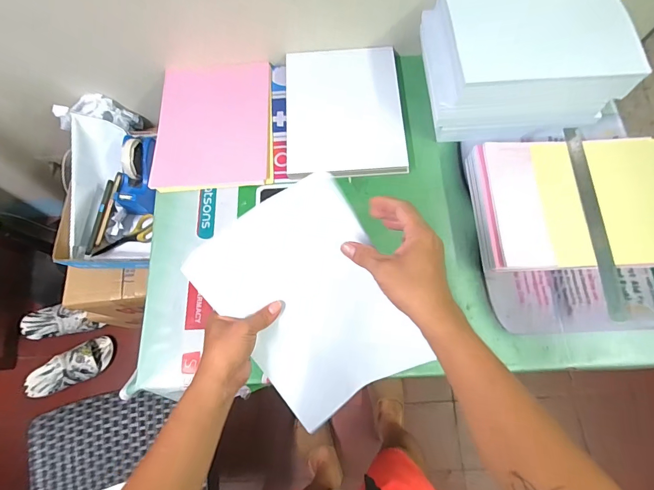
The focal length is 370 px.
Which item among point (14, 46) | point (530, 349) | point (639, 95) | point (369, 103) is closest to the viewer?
point (530, 349)

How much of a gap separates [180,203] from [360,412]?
906mm

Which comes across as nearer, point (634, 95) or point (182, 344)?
point (182, 344)

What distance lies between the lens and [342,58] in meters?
0.731

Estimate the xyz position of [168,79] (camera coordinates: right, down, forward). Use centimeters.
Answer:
(-31.4, -32.8, 72.4)

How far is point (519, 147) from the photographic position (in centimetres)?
59.8

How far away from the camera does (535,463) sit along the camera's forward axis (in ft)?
0.930

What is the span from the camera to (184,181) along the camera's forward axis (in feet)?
2.358

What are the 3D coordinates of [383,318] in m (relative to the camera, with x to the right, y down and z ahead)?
(0.079, 0.103, 0.518)

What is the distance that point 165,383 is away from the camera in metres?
0.583

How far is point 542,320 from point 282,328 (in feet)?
1.353

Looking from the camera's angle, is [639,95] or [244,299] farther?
[639,95]

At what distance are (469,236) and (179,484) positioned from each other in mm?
534

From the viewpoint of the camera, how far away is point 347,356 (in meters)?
0.512

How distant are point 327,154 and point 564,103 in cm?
40.3

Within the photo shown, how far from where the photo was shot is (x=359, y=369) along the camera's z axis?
51.0 cm

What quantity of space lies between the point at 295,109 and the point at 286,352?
1.470 ft

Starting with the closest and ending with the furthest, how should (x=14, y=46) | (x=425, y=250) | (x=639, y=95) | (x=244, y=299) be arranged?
(x=425, y=250) < (x=244, y=299) < (x=14, y=46) < (x=639, y=95)

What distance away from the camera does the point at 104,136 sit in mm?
789

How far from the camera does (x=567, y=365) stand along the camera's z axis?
0.558 m

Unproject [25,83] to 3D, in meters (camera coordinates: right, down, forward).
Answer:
(-0.770, -0.414, 0.936)

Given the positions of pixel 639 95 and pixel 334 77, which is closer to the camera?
pixel 334 77

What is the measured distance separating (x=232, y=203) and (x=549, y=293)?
560mm
